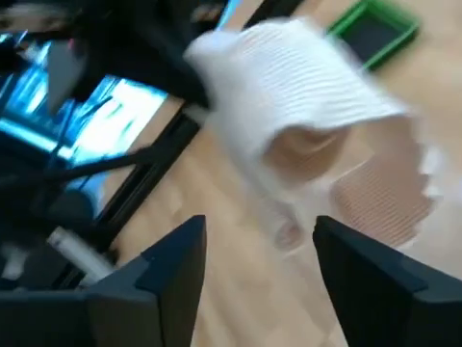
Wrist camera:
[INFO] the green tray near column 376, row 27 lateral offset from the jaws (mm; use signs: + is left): -173
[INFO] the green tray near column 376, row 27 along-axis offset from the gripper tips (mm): 345
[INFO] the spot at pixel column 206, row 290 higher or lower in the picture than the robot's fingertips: lower
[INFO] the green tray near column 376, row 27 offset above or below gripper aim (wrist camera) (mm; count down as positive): -93
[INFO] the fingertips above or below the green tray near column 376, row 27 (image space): below
